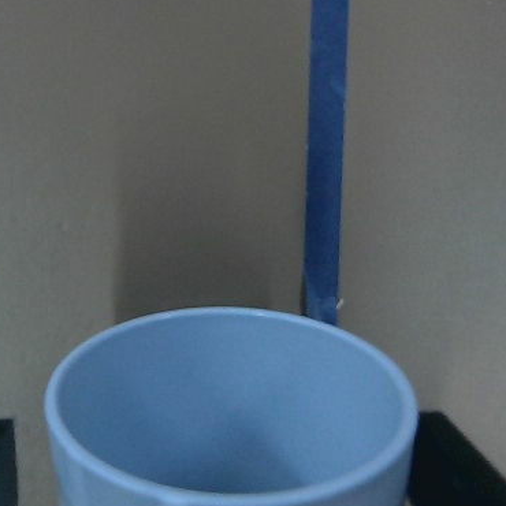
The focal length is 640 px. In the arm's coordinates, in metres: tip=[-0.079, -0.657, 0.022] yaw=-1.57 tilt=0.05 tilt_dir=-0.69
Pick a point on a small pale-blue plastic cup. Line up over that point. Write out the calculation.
Small pale-blue plastic cup: pixel (192, 416)
Spot straight below the gripper: (203, 412)
Gap right in the picture ≈ -0.003 m
Gap up in the picture ≈ -0.001 m
Picture right, in the arm's axes = (cos(yaw), sin(yaw)) = (cos(-1.57), sin(-1.57)) = (0.001, -1.000)
Picture up, in the arm's axes = (-sin(yaw), cos(yaw)) = (1.000, 0.001)
Move = gap right · picture right + gap up · picture up = -0.003 · (0.001, -1.000) + (-0.001) · (1.000, 0.001) = (-0.001, 0.003) m
Goal = tip + move = (-0.079, -0.657) + (-0.001, 0.003) = (-0.080, -0.654) m
Length of the move = √((-0.001)² + 0.003²) = 0.003 m
Already lined up (within 0.02 m)? 0.003 < 0.02, so yes
